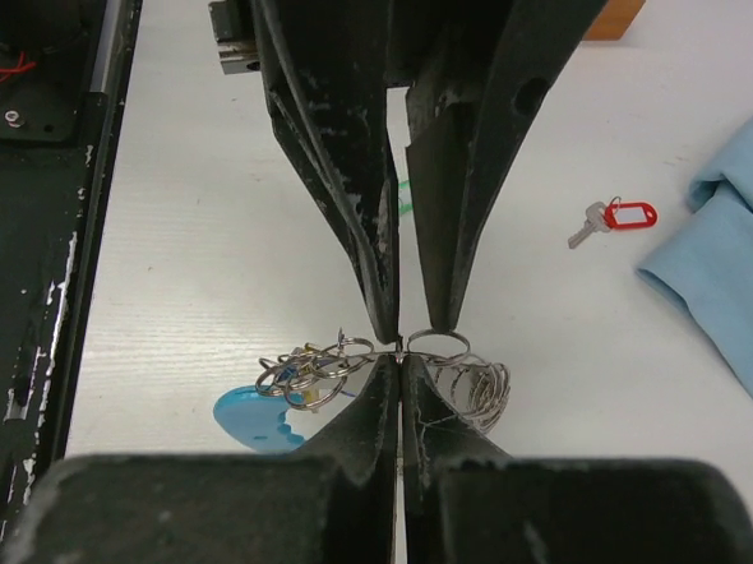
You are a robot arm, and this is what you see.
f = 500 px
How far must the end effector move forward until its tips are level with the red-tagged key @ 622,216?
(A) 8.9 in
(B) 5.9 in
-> A
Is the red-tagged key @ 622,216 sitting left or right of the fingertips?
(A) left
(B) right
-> B
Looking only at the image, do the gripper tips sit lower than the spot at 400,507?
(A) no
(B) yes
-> A
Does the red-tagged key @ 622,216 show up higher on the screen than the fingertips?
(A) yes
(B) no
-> A
